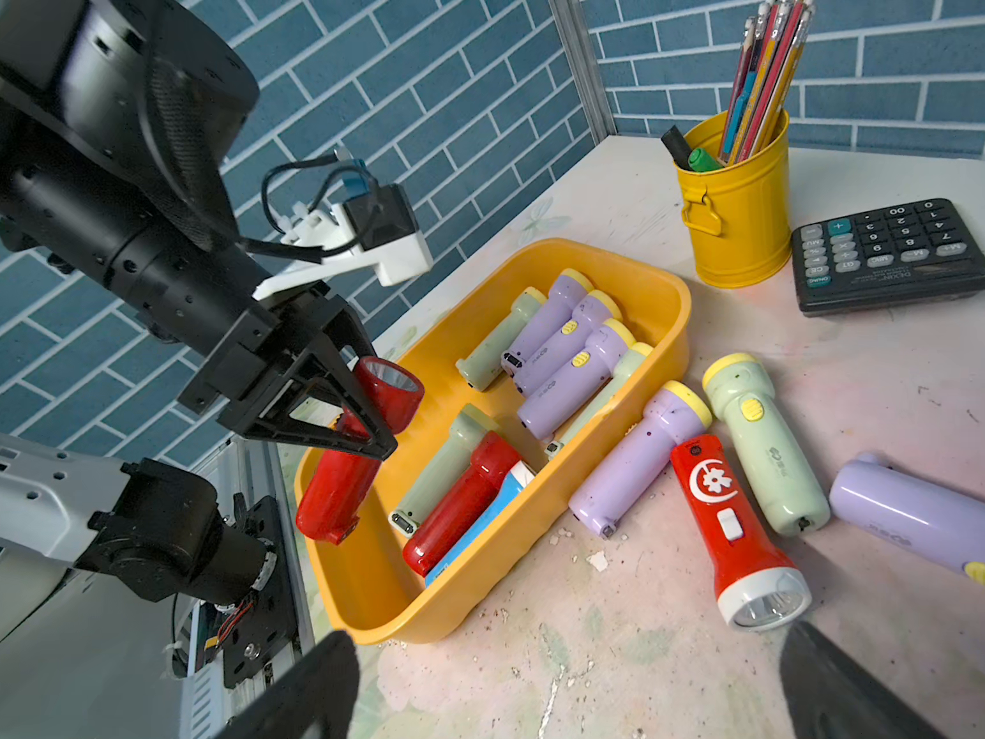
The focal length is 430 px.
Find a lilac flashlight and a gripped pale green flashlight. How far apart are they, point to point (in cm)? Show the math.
Lilac flashlight: pixel (676, 419), depth ≈ 31.7 cm
Gripped pale green flashlight: pixel (788, 490), depth ≈ 26.1 cm
Offset in the image plane ≈ 6.4 cm
Depth offset = 31.7 − 26.1 = 5.6 cm
Total distance = √(offset in the image plane² + depth offset²) = √(6.4² + 5.6²) = 8.5 cm
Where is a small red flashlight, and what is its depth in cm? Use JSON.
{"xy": [762, 592], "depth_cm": 22.8}
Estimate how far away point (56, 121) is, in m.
0.184
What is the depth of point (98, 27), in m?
0.173
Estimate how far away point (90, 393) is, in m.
0.556
